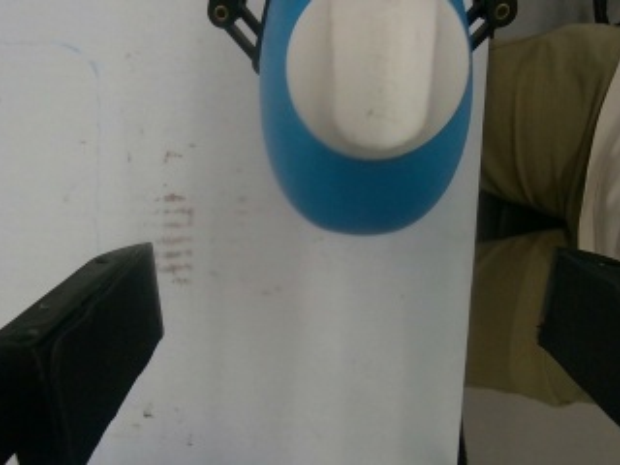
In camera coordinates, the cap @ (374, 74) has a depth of 2.7 inches.
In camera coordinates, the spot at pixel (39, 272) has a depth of 13.3 inches.
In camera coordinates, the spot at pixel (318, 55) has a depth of 2.8 inches.
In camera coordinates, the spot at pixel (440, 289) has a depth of 13.1 inches.
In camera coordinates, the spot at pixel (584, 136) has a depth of 15.7 inches.
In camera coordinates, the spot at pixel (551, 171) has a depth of 16.6 inches.
